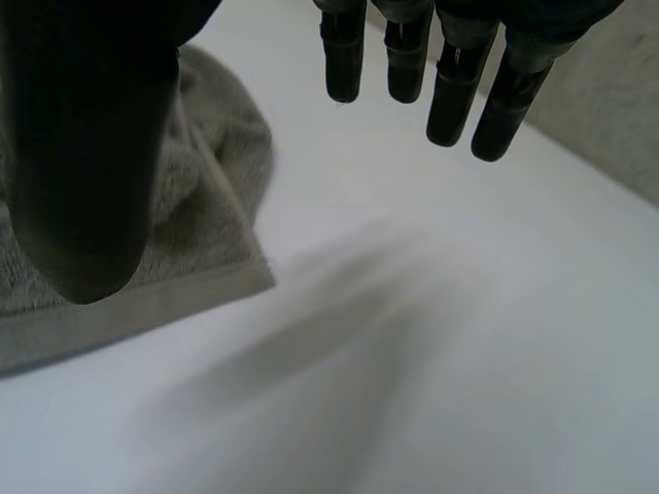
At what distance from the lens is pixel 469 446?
0.693 feet

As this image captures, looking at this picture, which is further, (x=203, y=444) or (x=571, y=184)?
(x=571, y=184)

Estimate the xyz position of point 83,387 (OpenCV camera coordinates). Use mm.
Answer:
(-105, 62, 174)

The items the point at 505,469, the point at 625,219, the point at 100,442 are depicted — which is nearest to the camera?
the point at 100,442

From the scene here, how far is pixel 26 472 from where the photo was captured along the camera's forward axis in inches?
5.94

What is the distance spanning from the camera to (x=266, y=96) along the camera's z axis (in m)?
0.415

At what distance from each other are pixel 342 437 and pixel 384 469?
0.93 inches

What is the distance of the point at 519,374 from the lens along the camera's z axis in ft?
0.840

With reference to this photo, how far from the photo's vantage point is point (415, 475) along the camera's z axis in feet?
0.621

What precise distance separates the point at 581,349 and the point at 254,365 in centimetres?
23.5

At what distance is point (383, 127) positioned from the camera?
445mm

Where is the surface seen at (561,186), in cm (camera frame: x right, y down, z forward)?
(28.3, -6.8, 48.3)

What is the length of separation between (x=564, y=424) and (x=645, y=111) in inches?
18.69

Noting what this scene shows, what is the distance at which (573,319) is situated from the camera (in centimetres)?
31.1

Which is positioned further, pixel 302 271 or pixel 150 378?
pixel 302 271

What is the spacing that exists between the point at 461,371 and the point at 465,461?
0.053 metres

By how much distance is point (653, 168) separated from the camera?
1.729 feet

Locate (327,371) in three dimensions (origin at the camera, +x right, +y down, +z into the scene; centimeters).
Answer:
(0.1, 6.7, 21.4)

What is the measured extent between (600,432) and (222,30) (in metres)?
0.556

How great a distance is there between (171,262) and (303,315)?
0.261 ft

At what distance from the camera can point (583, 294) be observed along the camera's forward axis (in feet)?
1.107

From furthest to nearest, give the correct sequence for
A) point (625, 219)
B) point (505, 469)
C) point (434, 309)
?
point (625, 219), point (434, 309), point (505, 469)

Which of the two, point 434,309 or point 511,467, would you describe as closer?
point 511,467
